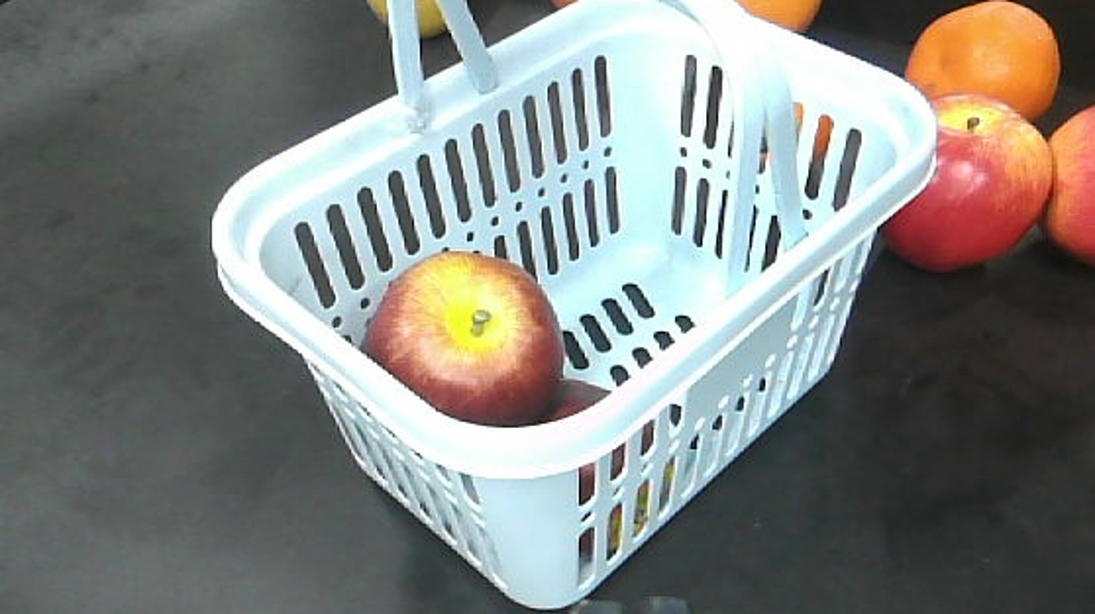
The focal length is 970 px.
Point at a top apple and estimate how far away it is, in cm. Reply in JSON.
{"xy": [464, 336], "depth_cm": 34.6}
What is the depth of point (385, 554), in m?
0.449
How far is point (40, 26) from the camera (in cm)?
76.8
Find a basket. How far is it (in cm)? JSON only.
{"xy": [589, 454], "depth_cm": 30.0}
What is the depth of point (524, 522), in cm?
34.9
